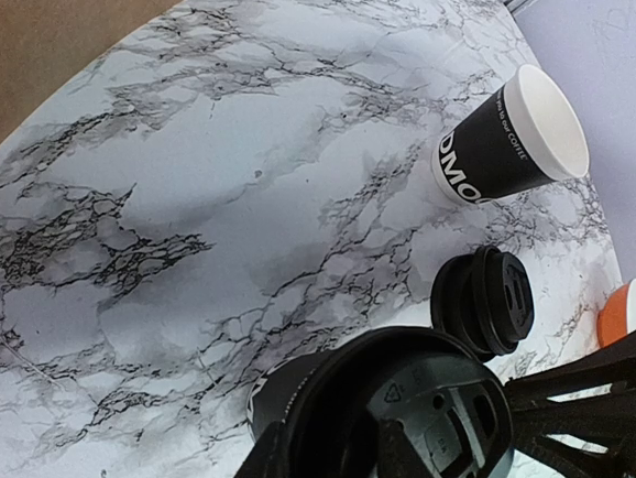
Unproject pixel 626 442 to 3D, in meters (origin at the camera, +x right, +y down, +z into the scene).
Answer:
(0.111, 0.073, 0.087)

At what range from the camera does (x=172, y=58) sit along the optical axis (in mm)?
225

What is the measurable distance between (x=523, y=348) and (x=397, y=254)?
16.4cm

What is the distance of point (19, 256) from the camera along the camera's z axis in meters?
0.158

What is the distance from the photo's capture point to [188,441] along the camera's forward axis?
0.173m

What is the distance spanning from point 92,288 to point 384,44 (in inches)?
12.46

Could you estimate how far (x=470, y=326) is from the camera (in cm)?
24.5

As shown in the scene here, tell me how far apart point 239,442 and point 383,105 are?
0.885 feet

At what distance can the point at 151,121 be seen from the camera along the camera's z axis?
0.209 m

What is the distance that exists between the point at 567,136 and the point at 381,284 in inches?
6.83

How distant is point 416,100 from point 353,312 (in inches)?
7.95

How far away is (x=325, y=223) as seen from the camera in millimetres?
243

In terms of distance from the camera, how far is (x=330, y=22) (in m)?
0.298

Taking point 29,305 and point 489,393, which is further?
point 29,305

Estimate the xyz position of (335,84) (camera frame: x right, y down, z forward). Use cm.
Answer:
(1.3, -12.3, 27.9)

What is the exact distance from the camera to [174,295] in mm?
192

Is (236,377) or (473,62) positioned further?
(473,62)

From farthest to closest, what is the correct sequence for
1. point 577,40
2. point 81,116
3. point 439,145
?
point 577,40, point 439,145, point 81,116

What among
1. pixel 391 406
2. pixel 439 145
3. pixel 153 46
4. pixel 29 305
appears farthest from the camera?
pixel 439 145

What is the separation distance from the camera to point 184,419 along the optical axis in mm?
176

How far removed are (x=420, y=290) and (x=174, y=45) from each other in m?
0.252

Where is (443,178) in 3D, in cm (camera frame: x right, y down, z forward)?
(10.2, -4.9, 28.8)

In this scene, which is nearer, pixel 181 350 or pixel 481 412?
pixel 481 412
